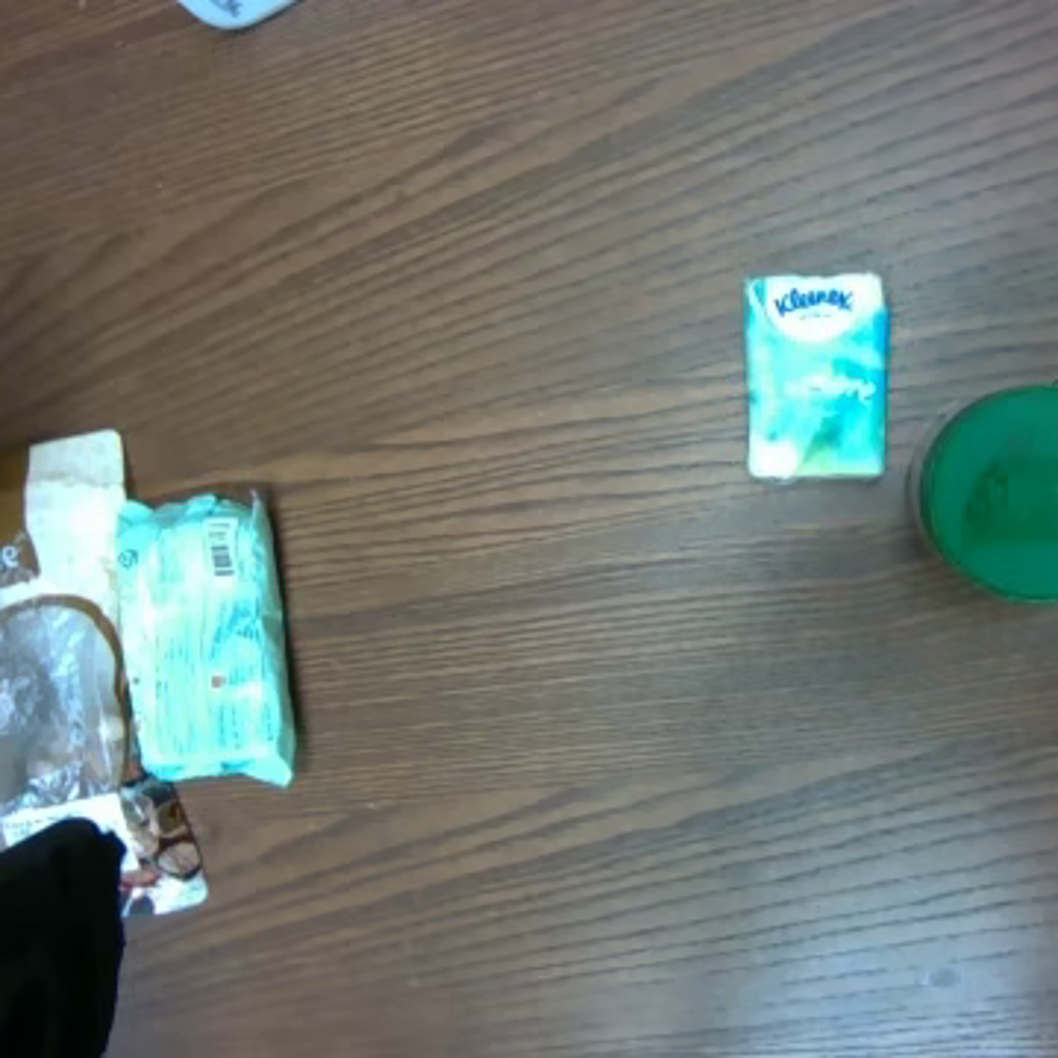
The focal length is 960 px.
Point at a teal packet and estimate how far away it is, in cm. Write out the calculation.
Location: (198, 574)
Edges: (192, 502), (214, 774)
Apparent span = sqrt((214 - 192)**2 + (774 - 502)**2) = 273 px
Physical span ~ 12.0 cm
Distance from the camera = focal length * physical span / apparent span = 960 * 12.0 / 273 = 42.2 cm
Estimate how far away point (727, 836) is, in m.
0.397
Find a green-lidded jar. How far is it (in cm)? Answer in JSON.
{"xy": [1033, 480], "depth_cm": 28.3}
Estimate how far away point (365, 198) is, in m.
0.414
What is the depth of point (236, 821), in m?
0.448
